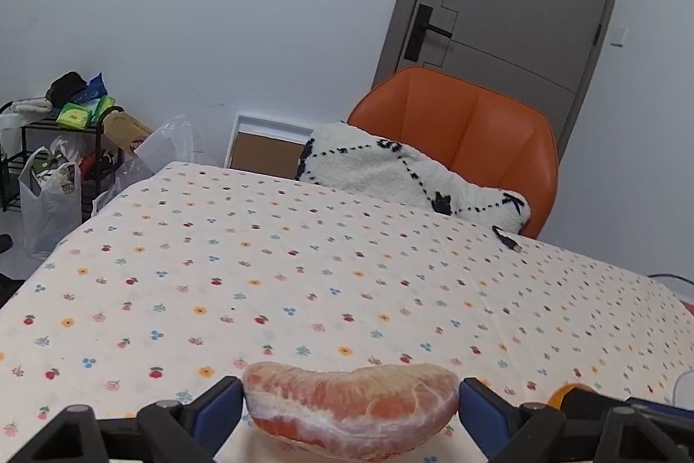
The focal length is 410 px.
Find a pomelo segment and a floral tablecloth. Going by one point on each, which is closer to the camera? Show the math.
Pomelo segment: at (351, 410), depth ≈ 12.3 cm
Floral tablecloth: at (246, 277), depth ≈ 27.0 cm
Depths: 12.3 < 27.0
Answer: pomelo segment
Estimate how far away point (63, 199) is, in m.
1.192
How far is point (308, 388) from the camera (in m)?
0.131
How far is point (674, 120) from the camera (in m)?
0.934
